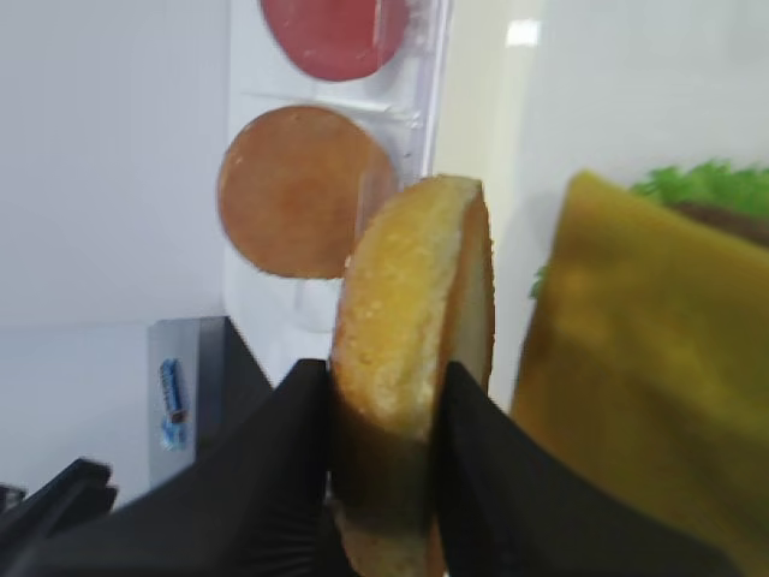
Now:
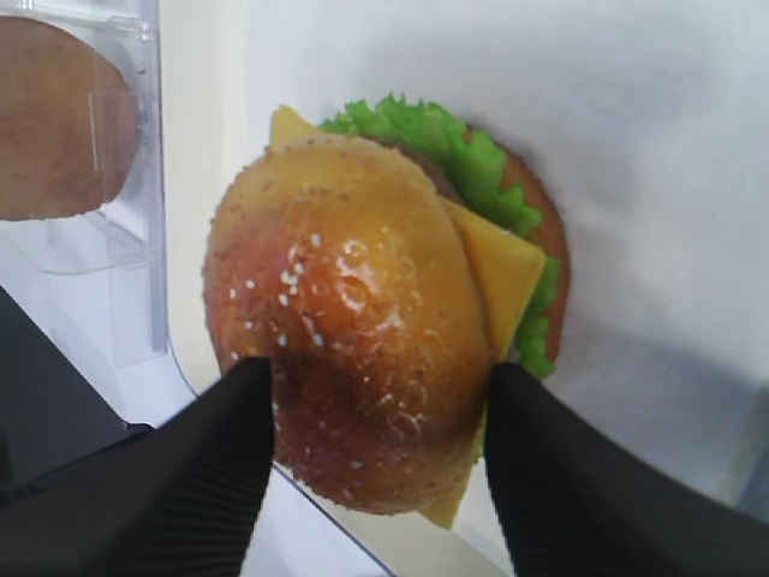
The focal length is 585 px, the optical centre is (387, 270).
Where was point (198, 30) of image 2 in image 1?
[472, 114]
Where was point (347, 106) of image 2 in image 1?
[653, 173]
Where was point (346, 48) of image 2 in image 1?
[638, 121]
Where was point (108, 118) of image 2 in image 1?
[373, 195]
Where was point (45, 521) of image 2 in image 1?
on the gripper
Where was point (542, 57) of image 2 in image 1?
out of view
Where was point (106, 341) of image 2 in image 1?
hidden
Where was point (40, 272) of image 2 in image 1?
[280, 333]
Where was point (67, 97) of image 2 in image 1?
[343, 175]
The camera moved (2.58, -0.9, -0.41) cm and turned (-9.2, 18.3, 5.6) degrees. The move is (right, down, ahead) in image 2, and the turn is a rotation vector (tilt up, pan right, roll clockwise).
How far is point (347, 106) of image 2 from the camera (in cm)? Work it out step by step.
Same point in image 1: (653, 173)
Lens distortion: small
With the camera's turn undone = (653, 173) rotated by (9.2, -18.3, -5.6) degrees = (442, 69)
Shift in x = 442 - 347 = 95 px
Pixels from centre = 442 - 387 = 55 px
Depth = (focal length × move right - pixels from centre × move ahead) / shift = (585 × 2.58 - 55 × (-0.41)) / 95 = (1509.3 - (-22.55)) / 95 = 1531.85 / 95 = 16.1 cm
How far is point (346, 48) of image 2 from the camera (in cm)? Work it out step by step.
Same point in image 1: (638, 121)
Lens distortion: small
With the camera's turn undone = (638, 121) rotated by (9.2, -18.3, -5.6) degrees = (426, 16)
Shift in x = 426 - 346 = 80 px
Pixels from centre = 426 - 387 = 39 px
Depth = (focal length × move right - pixels from centre × move ahead) / shift = (585 × 2.58 - 39 × (-0.41)) / 80 = (1509.3 - (-15.99)) / 80 = 1525.29 / 80 = 19.1 cm
